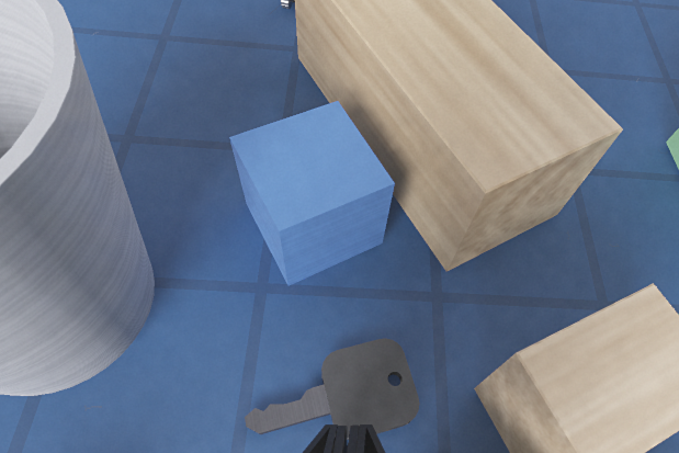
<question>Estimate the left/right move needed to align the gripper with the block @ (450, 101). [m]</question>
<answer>Approximately 0.026 m to the right.</answer>
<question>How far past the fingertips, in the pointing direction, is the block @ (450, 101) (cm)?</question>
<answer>Approximately 2.6 cm.</answer>
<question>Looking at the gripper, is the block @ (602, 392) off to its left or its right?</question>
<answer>I'd say right.</answer>
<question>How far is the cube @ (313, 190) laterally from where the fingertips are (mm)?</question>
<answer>Roughly 10 mm to the left for the cube @ (313, 190).</answer>
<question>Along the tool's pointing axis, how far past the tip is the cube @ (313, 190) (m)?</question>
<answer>About 0.017 m, forward only.</answer>
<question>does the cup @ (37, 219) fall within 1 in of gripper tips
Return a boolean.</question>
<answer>false</answer>
